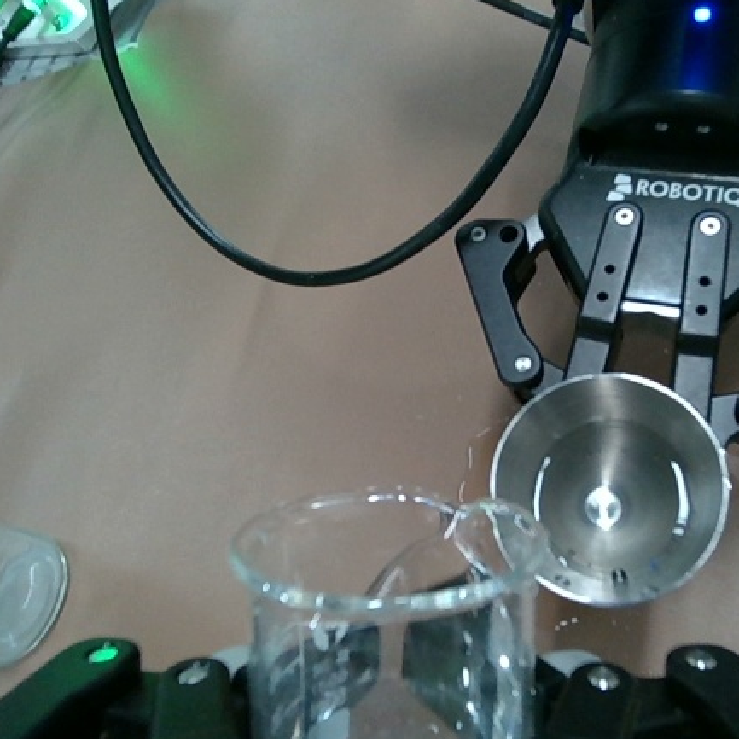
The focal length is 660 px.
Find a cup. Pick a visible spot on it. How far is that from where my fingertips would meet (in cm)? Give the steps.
Where the fingertips would meet: at (419, 615), depth: about 16.4 cm
Cup: at (393, 669), depth: about 9.0 cm
Ahead = object depth - fingertip depth = 9.0 - 16.4 = -7.4 cm
Right of the fingertips: about 0.1 cm
Down from the fingertips: about -1.9 cm
Straight-line distance = sqrt(ahead^2 + right^2 + down^2) = sqrt((-7.4)^2 + 0.1^2 + (-1.9)^2) = 7.6 cm
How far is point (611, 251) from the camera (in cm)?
18.9
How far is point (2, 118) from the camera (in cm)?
64.8
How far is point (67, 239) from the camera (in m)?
0.509
